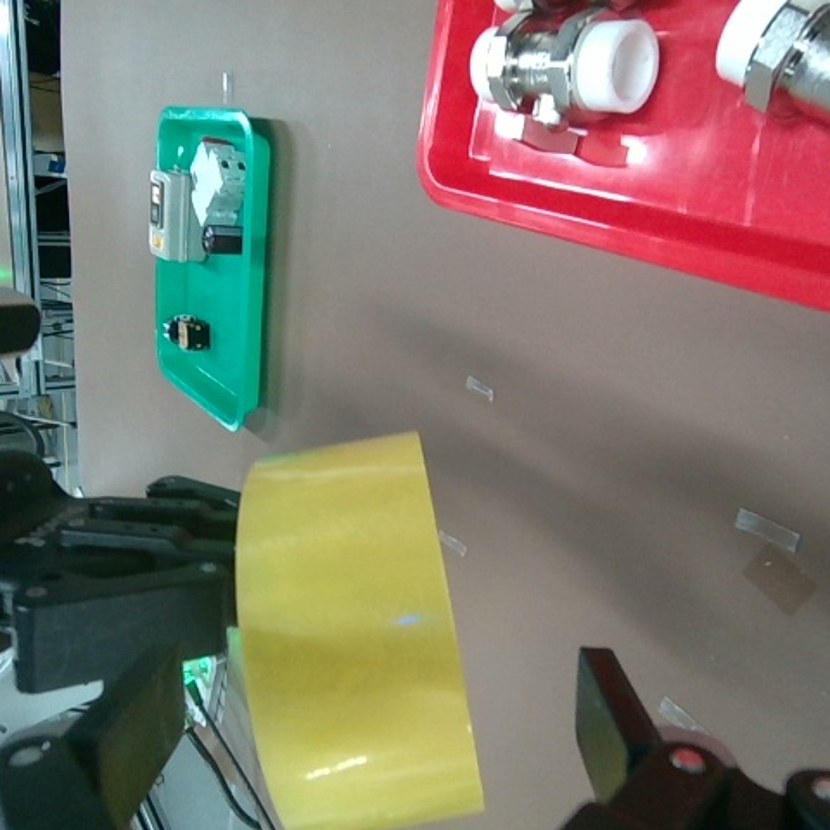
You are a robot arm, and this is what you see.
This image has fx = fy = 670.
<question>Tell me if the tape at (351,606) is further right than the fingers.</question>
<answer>Nope</answer>
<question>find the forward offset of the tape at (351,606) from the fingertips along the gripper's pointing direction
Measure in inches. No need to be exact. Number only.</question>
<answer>1</answer>
